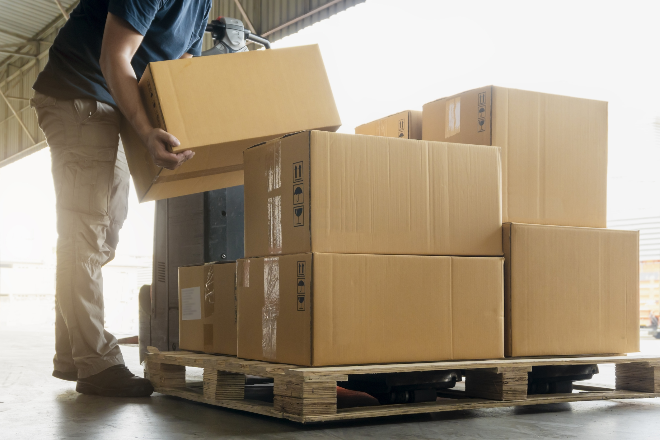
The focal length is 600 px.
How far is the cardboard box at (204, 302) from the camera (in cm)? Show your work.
Opposite edges: (207, 262), (208, 353)
Real span ≈ 35.6 cm
Span in pixels = √((208 - 207)² + (353 - 262)²) = 91 px
Distance = focal length × real span / span in pixels = 600 × 35.6 / 91 = 234.7 cm
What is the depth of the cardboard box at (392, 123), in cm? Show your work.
Opposite edges: (355, 127), (421, 134)
Real span ≈ 29.3 cm
Span in pixels = √((421 - 355)² + (134 - 127)²) = 66 px
Distance = focal length × real span / span in pixels = 600 × 29.3 / 66 = 266.4 cm
